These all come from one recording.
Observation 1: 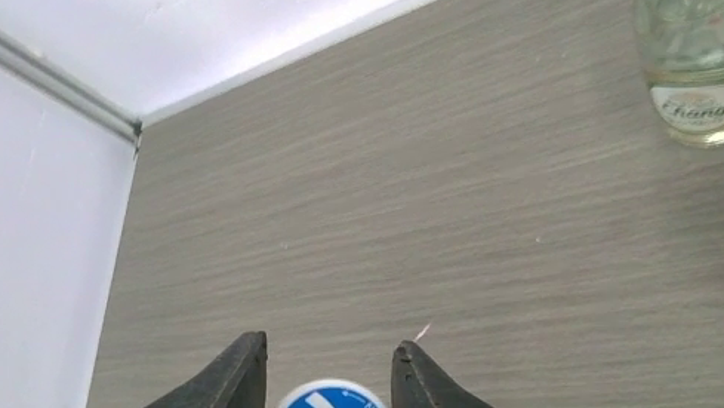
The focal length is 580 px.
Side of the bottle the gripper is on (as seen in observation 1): left
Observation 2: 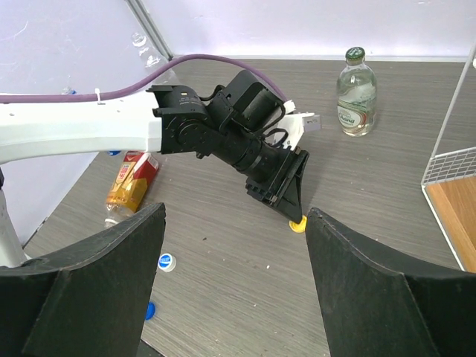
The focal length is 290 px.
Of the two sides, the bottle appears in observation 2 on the right.
